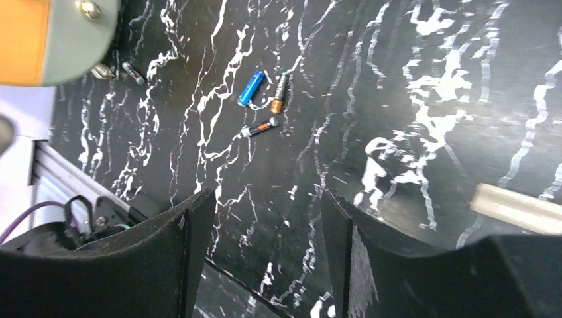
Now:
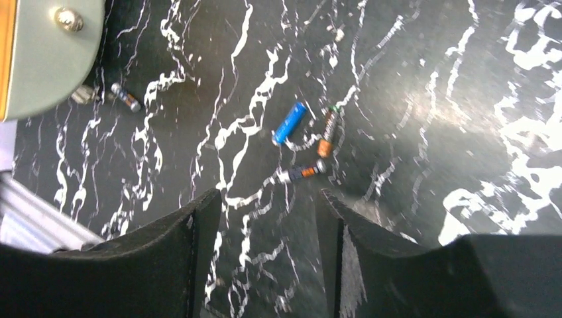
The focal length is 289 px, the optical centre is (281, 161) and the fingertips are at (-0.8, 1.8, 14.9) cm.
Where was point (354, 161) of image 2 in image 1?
[299, 117]
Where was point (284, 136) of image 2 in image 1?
[248, 99]
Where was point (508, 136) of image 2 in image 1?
[413, 91]
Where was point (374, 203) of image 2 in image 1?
[314, 152]
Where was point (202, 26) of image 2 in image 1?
[191, 13]
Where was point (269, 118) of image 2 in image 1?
[237, 85]
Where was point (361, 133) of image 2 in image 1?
[305, 93]
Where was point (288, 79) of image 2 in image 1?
[252, 52]
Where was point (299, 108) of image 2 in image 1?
[258, 75]
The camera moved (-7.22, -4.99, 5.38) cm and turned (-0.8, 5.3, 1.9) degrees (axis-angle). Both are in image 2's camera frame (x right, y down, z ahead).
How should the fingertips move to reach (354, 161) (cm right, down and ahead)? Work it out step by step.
Same point in image 1: (299, 117)
Lens distortion: small
Without the rotation = (299, 117) rotated by (0.8, -5.3, -1.9) degrees = (271, 113)
Parallax in x = 271 - 354 = -83 px
Pixels from centre = 271 - 281 = -10 px
Depth = (focal length * move right - pixels from centre * move ahead) / parallax = (289 * (-7.22) - (-10) * 5.38) / (-83) = (-2086.58 - (-53.8)) / (-83) = -2032.78 / (-83) = 24.5 cm
Right of the camera = (x - centre x) * depth / focal length = (354 - 281) * 24.5 / 289 = 6.2 cm
Down from the camera = (y - centre y) * depth / focal length = (161 - 161) * 24.5 / 289 = 0.0 cm
Offset = (right, down, depth) - fingertips = (6.2, 0.0, 24.5) - (-0.8, 1.8, 14.9) = (7.0, -1.8, 9.6) cm
Between the fingers? no
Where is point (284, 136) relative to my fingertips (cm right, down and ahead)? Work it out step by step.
Same point in image 1: (248, 99)
Lens distortion: small
Without the rotation = (248, 99) rotated by (0.8, -5.3, -1.9) degrees = (218, 95)
Parallax in x = 218 - 284 = -66 px
Pixels from centre = 218 - 281 = -63 px
Depth = (focal length * move right - pixels from centre * move ahead) / parallax = (289 * (-7.22) - (-63) * 5.38) / (-66) = (-2086.58 - (-338.94)) / (-66) = -1747.64 / (-66) = 26.5 cm
Right of the camera = (x - centre x) * depth / focal length = (284 - 281) * 26.5 / 289 = 0.3 cm
Down from the camera = (y - centre y) * depth / focal length = (136 - 161) * 26.5 / 289 = -2.3 cm
Offset = (right, down, depth) - fingertips = (0.3, -2.3, 26.5) - (-0.8, 1.8, 14.9) = (1.1, -4.1, 11.6) cm
Between the fingers? no
